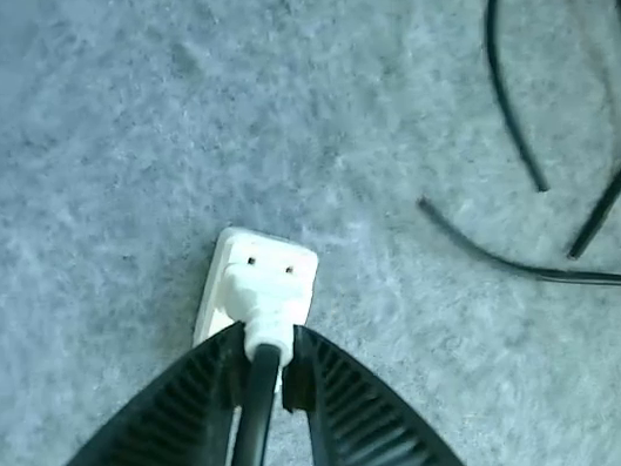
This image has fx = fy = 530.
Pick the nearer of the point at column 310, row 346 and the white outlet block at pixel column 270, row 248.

point at column 310, row 346

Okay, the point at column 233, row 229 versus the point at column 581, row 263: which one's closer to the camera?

point at column 233, row 229

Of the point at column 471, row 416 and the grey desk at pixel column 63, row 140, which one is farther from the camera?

point at column 471, row 416

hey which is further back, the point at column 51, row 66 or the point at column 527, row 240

point at column 527, row 240

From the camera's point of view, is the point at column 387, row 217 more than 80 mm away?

yep

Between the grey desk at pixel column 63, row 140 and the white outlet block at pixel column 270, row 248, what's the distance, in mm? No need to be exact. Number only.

67

